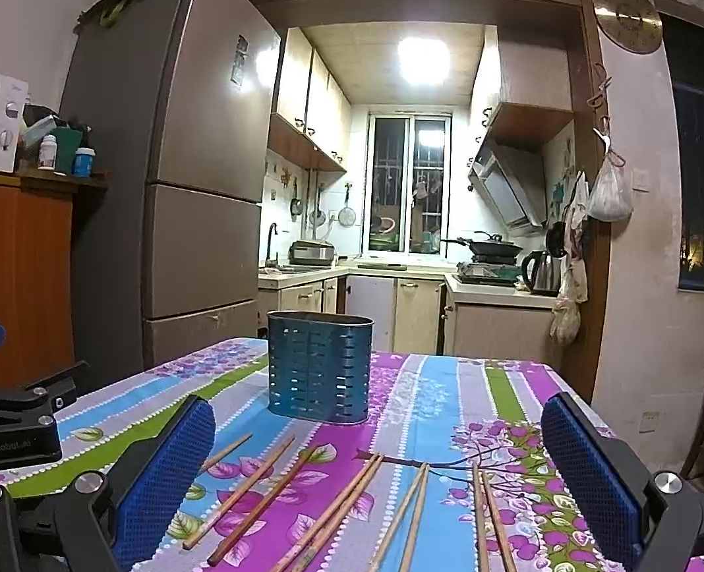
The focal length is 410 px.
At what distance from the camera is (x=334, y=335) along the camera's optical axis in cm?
52.5

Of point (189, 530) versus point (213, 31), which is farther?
point (213, 31)

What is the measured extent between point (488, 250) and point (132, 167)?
1.932 m

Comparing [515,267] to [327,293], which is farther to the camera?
[327,293]

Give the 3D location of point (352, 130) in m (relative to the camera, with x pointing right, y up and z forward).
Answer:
(-0.008, 1.468, 3.646)

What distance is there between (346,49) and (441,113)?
1384 mm

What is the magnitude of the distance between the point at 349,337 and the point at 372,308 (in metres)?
2.765

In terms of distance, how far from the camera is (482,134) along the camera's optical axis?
2.225 meters

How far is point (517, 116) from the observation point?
177.6 cm

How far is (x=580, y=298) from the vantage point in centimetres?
140.8

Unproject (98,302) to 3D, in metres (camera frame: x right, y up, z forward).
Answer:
(-0.741, -0.050, 1.021)

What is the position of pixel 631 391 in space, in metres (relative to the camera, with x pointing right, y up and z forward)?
(1.124, -0.438, 1.326)

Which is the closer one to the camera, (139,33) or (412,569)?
(412,569)

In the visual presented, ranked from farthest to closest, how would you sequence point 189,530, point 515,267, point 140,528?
point 515,267
point 189,530
point 140,528

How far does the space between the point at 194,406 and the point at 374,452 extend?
1.268 feet

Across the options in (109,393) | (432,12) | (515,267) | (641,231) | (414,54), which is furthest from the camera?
(414,54)

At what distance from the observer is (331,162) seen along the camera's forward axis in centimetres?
328.5

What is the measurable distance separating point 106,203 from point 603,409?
6.206 feet

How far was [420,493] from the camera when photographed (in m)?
0.358

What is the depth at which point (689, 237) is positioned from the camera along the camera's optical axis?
1.263 metres

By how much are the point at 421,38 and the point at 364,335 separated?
244.6 centimetres

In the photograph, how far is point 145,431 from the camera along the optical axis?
1.471 feet

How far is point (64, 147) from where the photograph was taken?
0.833 meters
